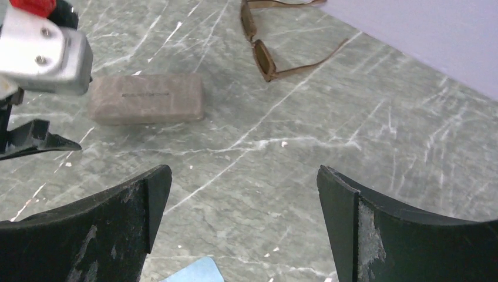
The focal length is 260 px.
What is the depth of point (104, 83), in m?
0.368
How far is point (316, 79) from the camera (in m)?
0.419
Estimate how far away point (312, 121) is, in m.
0.398
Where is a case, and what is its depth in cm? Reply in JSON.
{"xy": [147, 99], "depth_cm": 36.3}
